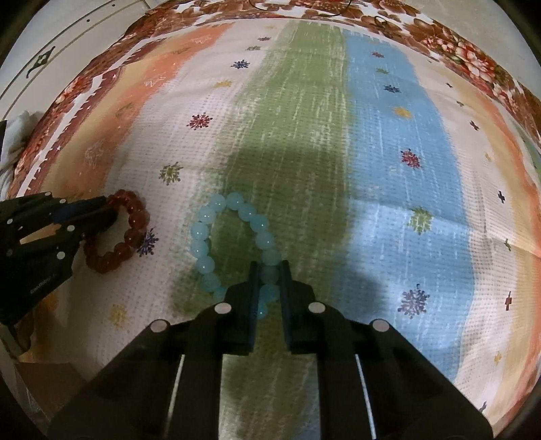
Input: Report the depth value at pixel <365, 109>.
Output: 0.166 m
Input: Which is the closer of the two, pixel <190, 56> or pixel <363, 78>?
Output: pixel <363, 78>
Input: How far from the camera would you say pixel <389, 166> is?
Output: 0.140 m
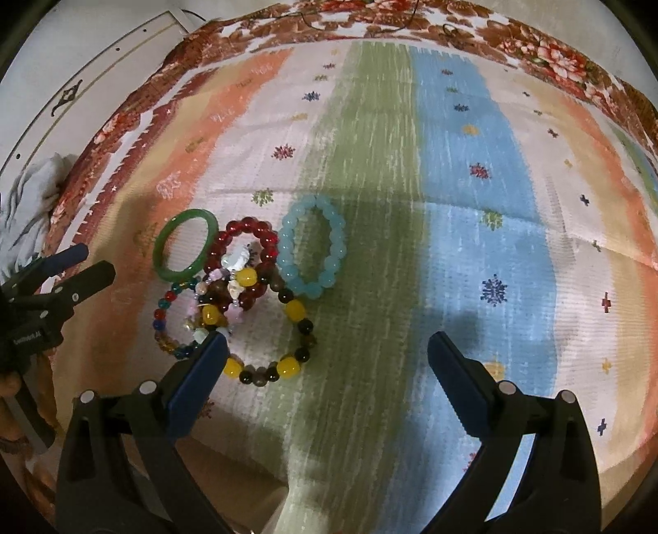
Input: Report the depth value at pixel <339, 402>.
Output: 0.138 m
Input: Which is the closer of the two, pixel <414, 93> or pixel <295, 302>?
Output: pixel <295, 302>
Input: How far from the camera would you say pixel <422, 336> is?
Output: 0.148 m
